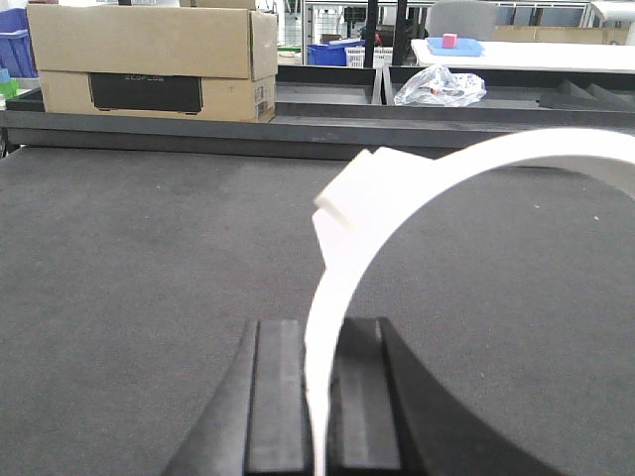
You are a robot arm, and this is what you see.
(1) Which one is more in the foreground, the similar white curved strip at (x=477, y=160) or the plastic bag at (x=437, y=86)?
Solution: similar white curved strip
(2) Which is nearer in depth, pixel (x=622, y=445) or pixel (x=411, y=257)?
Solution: pixel (x=622, y=445)
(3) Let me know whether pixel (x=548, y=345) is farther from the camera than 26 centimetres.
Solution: yep
